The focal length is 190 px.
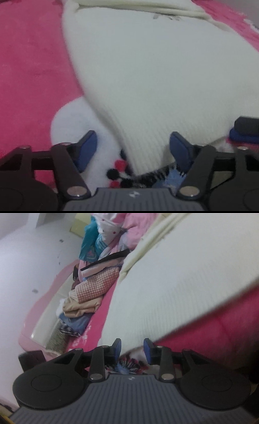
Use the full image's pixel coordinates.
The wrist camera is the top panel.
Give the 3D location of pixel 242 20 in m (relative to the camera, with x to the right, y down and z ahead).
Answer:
(0.524, -0.386, 0.701)

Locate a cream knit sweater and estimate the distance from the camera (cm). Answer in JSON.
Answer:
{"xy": [157, 64], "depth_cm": 24.3}

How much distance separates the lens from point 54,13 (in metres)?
0.33

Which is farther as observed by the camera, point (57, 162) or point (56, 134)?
point (56, 134)

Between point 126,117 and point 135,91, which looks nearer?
point 126,117

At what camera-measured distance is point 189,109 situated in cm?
19.5

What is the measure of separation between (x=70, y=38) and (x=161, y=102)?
15.0 centimetres

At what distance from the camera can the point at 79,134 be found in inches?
6.30

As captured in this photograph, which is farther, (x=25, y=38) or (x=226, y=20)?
(x=226, y=20)

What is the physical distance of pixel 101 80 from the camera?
19.8 centimetres

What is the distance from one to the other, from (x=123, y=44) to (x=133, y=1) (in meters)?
0.19

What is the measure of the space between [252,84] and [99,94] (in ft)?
0.82

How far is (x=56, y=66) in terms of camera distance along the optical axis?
0.697ft

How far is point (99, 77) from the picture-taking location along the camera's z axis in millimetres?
200

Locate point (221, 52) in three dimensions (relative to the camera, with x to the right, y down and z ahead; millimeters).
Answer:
(176, -98, 322)

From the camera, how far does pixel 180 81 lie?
0.747 ft

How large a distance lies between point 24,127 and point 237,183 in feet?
0.54

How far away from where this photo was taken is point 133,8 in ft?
1.30
